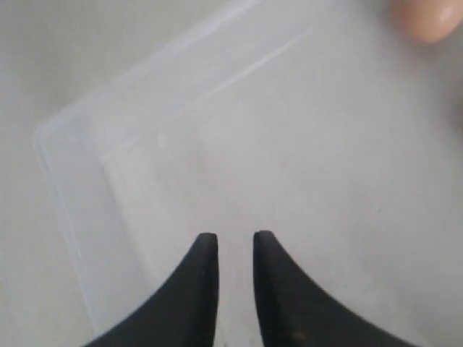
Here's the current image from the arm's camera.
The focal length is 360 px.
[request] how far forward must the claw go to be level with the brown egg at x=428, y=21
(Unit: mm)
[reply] 123 mm.
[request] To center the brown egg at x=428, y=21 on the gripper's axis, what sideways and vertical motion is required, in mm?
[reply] Right 116 mm, up 76 mm.
